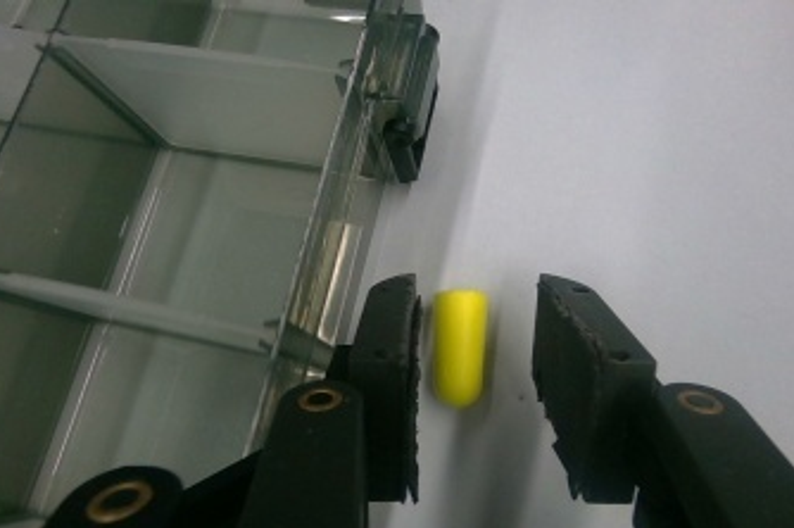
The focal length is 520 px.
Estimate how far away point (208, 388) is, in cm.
12.2
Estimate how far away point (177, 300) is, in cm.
12.9
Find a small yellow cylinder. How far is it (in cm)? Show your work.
Position in the image: (459, 303)
Edge pixels: (461, 291), (461, 405)
Size in the image = 405 - 291 = 114 px
Physical size ≈ 2.4 cm
Depth = focal length · physical size / size in the image = 520 · 2.4 / 114 = 10.9 cm
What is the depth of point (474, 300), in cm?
11.1
